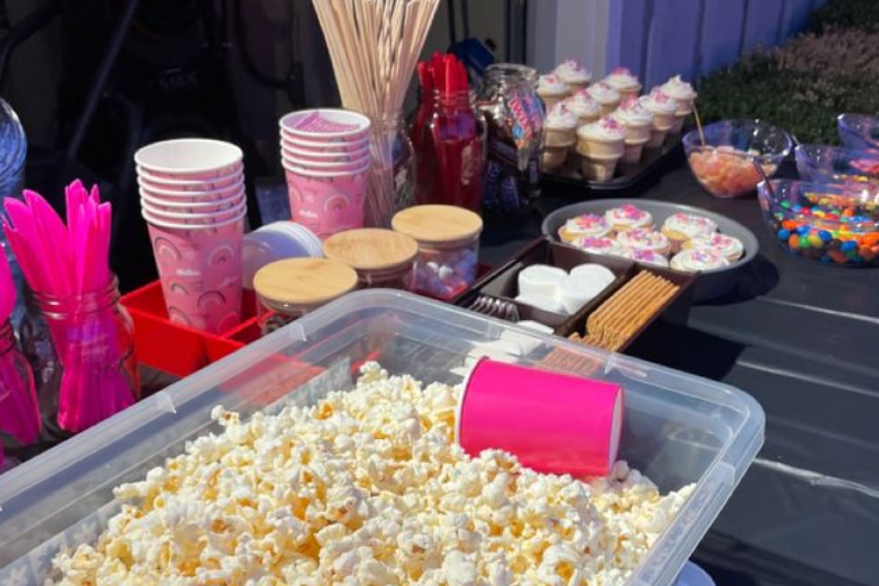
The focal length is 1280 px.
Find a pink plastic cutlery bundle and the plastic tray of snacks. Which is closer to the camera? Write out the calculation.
Pink plastic cutlery bundle: pixel (74, 299), depth ≈ 91.0 cm
Plastic tray of snacks: pixel (583, 315), depth ≈ 109.5 cm
Depths: 91.0 < 109.5
Answer: pink plastic cutlery bundle
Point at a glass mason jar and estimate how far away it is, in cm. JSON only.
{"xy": [80, 357], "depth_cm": 93.1}
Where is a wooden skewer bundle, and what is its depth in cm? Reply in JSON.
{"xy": [373, 59], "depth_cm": 122.8}
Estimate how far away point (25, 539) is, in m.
0.785
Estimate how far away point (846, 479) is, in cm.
102.6
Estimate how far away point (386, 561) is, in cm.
75.5
